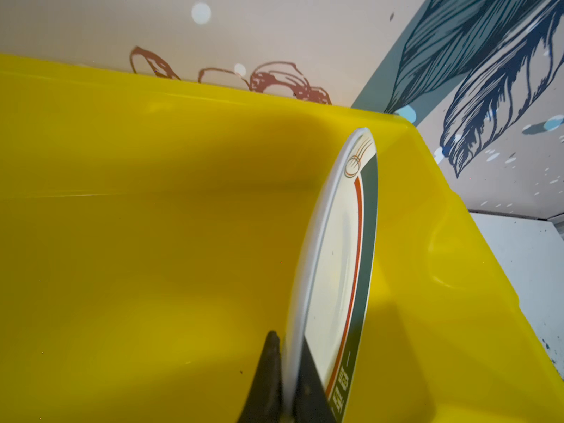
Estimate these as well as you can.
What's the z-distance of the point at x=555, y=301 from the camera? Roughly 37.9 centimeters.
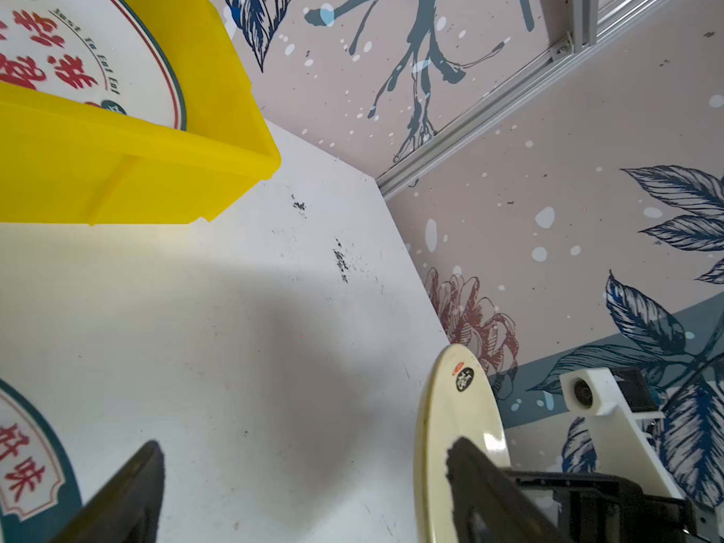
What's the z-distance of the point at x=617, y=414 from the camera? Roughly 29.9 centimeters.
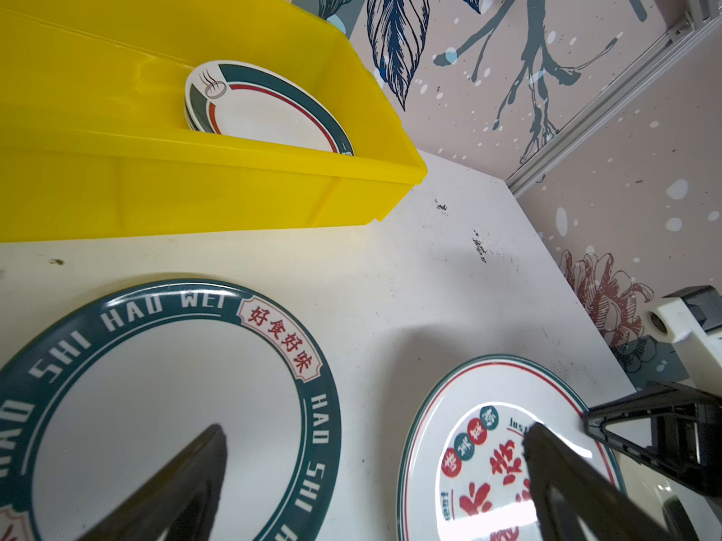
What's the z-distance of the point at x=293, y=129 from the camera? Roughly 35.8 centimeters.
